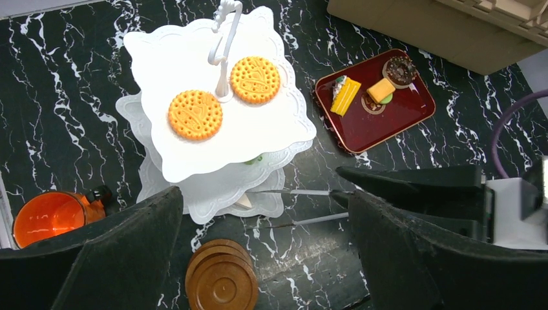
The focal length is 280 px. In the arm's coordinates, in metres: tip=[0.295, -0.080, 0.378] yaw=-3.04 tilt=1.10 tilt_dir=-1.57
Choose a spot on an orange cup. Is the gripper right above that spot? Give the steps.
Orange cup: at (57, 211)
Where the gripper would land: (228, 209)
Error right in the image ≈ -0.265 m
Error up in the image ≈ -0.007 m
Image right, in the arm's axes = (cos(yaw), sin(yaw)) = (cos(-3.04), sin(-3.04)) = (-0.995, -0.101)
Image up, in the arm's axes = (-sin(yaw), cos(yaw)) = (0.101, -0.995)
Move = error right · image right + error up · image up = -0.265 · (-0.995, -0.101) + (-0.007) · (0.101, -0.995) = (0.263, 0.034) m
Target = tip + move = (0.295, -0.080) + (0.263, 0.034) = (0.558, -0.046) m
Distance to move = √(0.263² + 0.034²) = 0.265 m
Lined up (within 0.02 m)? 0.265 ≥ 0.02, so no
